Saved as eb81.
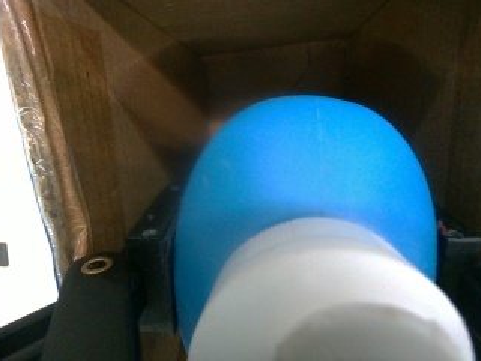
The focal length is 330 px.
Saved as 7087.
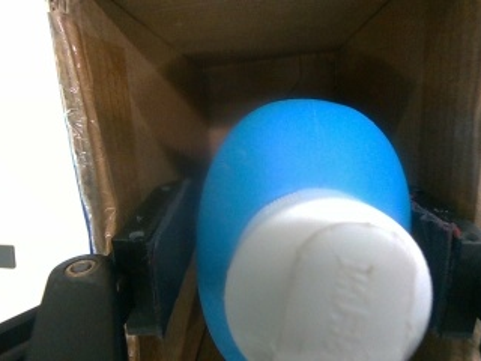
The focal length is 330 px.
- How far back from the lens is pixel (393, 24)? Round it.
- approximately 12 centimetres
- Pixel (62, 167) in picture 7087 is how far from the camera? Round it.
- approximately 27 centimetres
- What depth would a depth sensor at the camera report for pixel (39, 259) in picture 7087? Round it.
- approximately 29 centimetres
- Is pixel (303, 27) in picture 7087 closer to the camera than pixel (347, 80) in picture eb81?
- yes
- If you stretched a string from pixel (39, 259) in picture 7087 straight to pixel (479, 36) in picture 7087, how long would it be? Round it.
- approximately 34 centimetres
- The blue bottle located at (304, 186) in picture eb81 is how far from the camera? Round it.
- approximately 7 centimetres
